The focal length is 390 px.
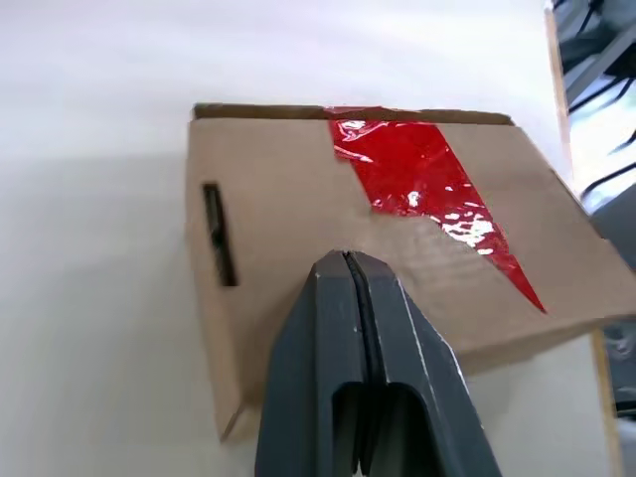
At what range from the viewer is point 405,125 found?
0.145 m

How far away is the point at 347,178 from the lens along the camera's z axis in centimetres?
12.3

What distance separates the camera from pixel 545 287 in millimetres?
114

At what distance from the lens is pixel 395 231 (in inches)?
4.51

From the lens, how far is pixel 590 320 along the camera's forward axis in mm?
112

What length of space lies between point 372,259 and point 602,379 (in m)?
0.147

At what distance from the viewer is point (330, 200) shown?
11.6 centimetres

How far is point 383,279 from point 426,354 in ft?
0.059

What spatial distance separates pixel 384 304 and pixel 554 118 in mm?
300

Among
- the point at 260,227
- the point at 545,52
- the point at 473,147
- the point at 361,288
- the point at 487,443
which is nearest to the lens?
the point at 487,443

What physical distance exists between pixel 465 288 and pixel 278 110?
8.5 centimetres

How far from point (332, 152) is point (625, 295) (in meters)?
0.102

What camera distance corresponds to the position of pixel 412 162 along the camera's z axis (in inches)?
5.29

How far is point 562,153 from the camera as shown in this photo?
0.271 metres

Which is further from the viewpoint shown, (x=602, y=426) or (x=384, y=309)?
(x=602, y=426)

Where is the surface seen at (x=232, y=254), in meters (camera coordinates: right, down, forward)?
(-0.021, 0.004, 0.099)

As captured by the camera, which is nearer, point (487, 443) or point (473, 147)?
point (487, 443)

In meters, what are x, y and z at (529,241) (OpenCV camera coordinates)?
(0.068, 0.001, 0.125)

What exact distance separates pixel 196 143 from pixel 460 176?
0.088 meters

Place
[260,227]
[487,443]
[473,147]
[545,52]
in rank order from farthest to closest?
[545,52] > [473,147] > [260,227] > [487,443]

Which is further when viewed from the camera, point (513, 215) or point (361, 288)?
point (513, 215)

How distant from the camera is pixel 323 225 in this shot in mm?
110

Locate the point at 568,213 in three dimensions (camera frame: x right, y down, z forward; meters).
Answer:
(0.089, -0.009, 0.137)
